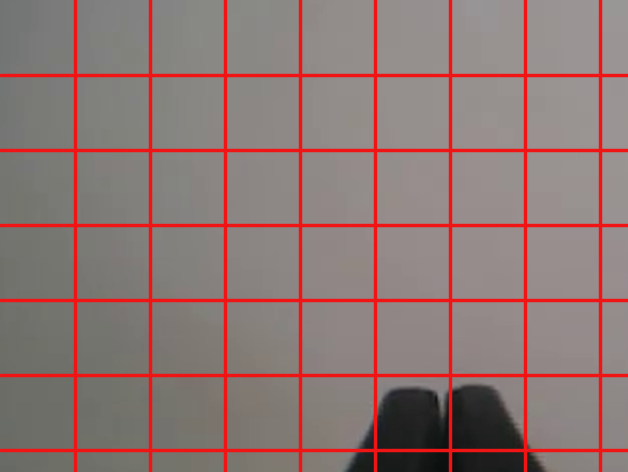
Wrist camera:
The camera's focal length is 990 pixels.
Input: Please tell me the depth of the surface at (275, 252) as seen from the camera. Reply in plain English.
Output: Seen from the camera, the surface at (275, 252) lies at a depth of 0.700 m.
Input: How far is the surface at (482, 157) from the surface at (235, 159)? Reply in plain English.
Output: The estimated distance from the surface at (235, 159) to the surface at (482, 157) is 0.173 m.
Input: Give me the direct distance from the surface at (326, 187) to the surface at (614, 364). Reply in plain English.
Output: The real-world distance between the surface at (326, 187) and the surface at (614, 364) is approximately 0.232 m.
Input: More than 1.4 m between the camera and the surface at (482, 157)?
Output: No.
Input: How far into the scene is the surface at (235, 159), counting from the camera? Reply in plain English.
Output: In camera coordinates, the surface at (235, 159) has a depth of 0.702 m.
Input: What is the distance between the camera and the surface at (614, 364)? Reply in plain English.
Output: The distance between the lens and the surface at (614, 364) is 0.657 m.
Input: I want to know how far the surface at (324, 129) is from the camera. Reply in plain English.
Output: The surface at (324, 129) has a depth from the camera of 0.688 m.
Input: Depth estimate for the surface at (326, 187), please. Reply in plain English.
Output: The z-distance from the camera to the surface at (326, 187) is 0.690 m.
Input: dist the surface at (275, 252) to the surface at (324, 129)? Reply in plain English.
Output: From the surface at (275, 252) to the surface at (324, 129) it is 0.092 m.
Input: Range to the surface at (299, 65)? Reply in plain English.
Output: The estimated depth of the surface at (299, 65) from the camera is 0.687 m.
